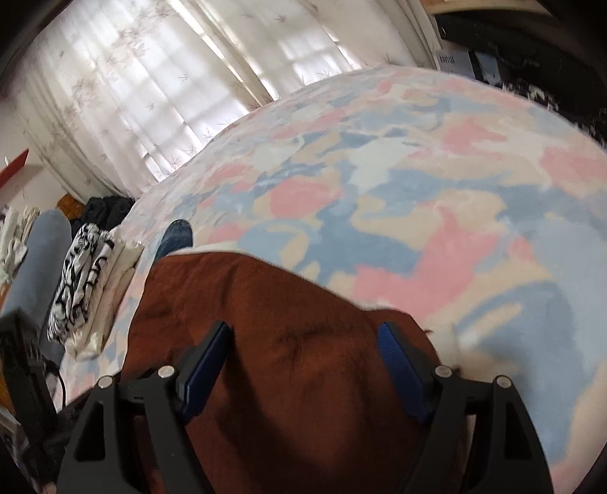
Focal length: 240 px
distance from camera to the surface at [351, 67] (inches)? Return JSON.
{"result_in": 34.3}
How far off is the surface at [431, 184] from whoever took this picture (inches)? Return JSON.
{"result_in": 7.7}
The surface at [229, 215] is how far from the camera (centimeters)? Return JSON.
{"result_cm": 34.1}
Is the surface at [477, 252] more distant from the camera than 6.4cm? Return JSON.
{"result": true}
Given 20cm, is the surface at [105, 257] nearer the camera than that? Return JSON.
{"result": false}
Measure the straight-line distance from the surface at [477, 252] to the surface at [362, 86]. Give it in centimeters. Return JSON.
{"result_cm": 56.3}
